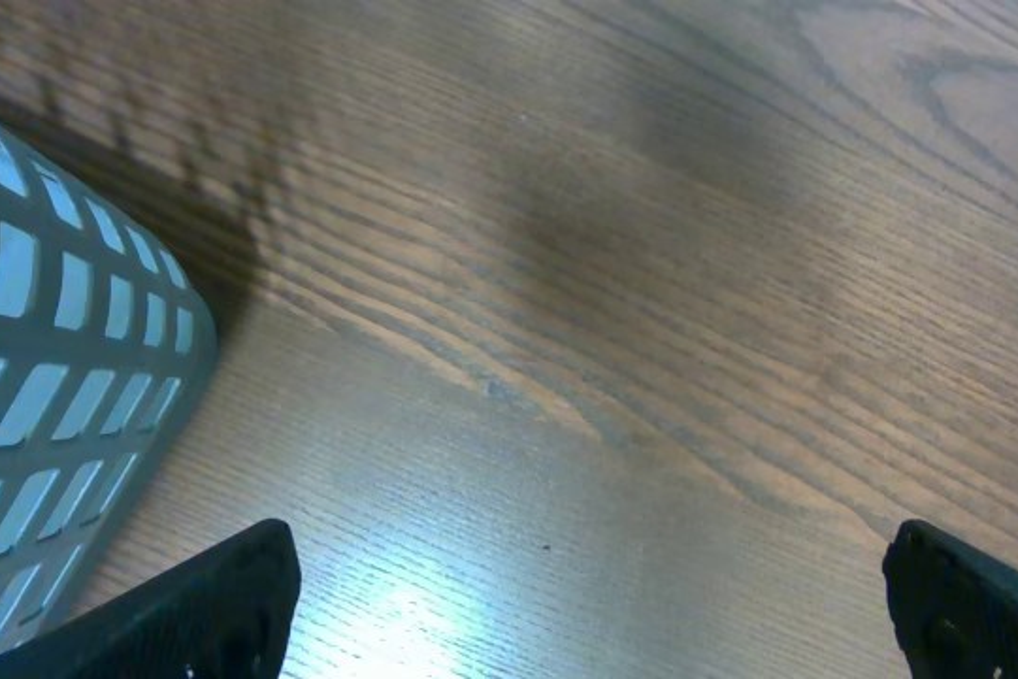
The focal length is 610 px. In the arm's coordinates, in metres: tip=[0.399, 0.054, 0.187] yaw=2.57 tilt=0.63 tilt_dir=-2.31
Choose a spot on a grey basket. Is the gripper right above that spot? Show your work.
Grey basket: pixel (98, 347)
Where the gripper would land: (533, 480)
Offset right in the image ≈ -0.137 m
Offset up in the image ≈ 0.045 m
Image right, in the arm's axes = (cos(yaw), sin(yaw)) = (cos(2.57), sin(2.57)) = (-0.841, 0.541)
Image up, in the arm's axes = (-sin(yaw), cos(yaw)) = (-0.541, -0.841)
Move = offset right × image right + offset up × image up = -0.137 × (-0.841, 0.541) + 0.045 × (-0.541, -0.841) = (0.091, -0.112) m
New position = tip + move = (0.399, 0.054) + (0.091, -0.112) = (0.490, -0.058) m
Length of the move = √(0.091² + (-0.112)²) = 0.144 m
Lined up (within 0.02 m)? 0.144 ≥ 0.02, so no
